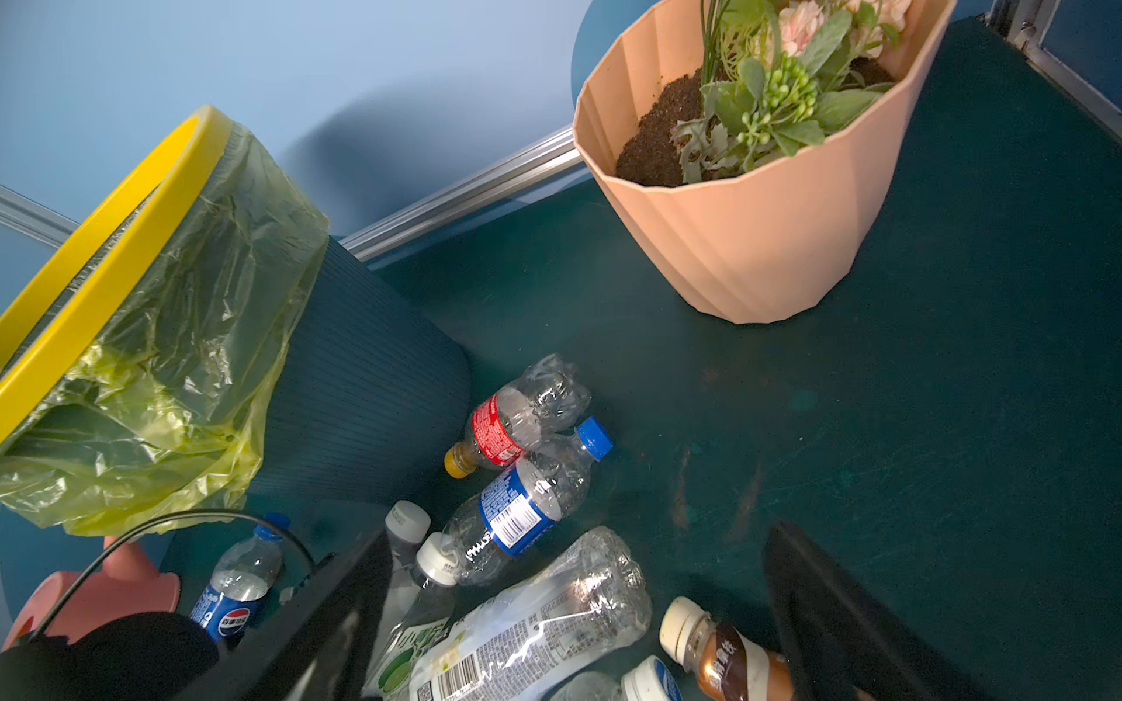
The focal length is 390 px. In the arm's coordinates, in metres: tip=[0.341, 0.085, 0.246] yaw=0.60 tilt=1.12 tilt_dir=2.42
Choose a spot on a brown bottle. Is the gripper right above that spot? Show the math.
Brown bottle: at (742, 673)
Going straight down, the gripper lands at: (719, 582)
Gap right in the image ≈ 0.009 m
Gap up in the image ≈ -0.041 m
Image right, in the arm's axes = (cos(yaw), sin(yaw)) = (cos(0.60), sin(0.60)) = (0.825, 0.565)
Image up, in the arm's axes = (-sin(yaw), cos(yaw)) = (-0.565, 0.825)
Move = gap right * image right + gap up * image up = 0.009 * (0.825, 0.565) + (-0.041) * (-0.565, 0.825) = (0.031, -0.029) m
Target = tip + move = (0.341, 0.085) + (0.031, -0.029) = (0.372, 0.056) m
Distance to move = sqrt(0.031^2 + (-0.029)^2) = 0.042 m
Lined up (within 0.02 m)? 0.042 >= 0.02, so no
